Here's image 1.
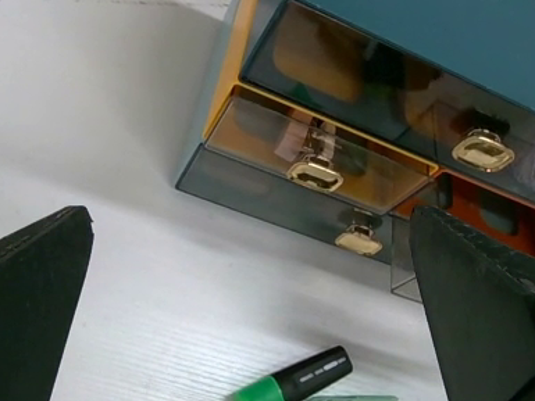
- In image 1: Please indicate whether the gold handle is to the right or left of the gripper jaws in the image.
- Right.
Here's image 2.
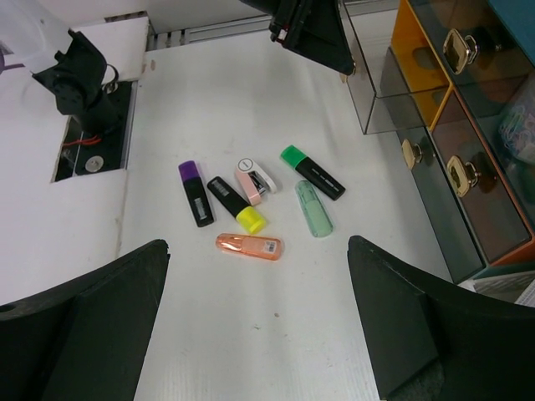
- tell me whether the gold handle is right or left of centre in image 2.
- Right.
